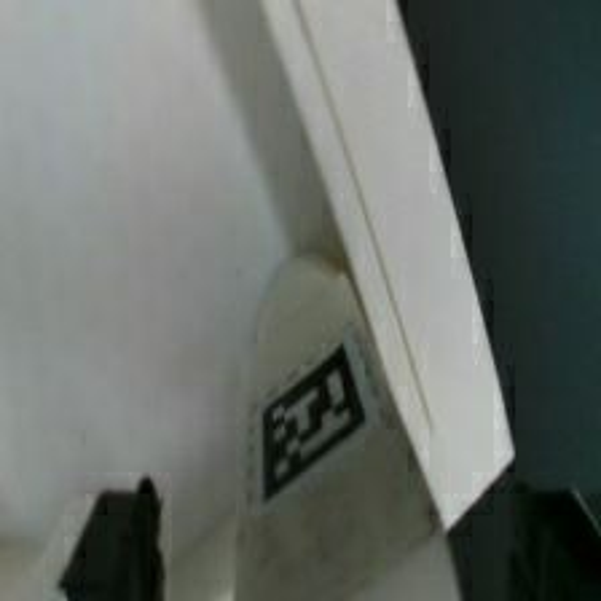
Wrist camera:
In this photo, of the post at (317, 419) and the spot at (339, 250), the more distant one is the spot at (339, 250).
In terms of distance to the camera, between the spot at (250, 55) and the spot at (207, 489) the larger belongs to the spot at (207, 489).
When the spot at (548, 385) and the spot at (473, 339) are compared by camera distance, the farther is the spot at (548, 385).
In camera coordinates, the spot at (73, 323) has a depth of 13.6cm.
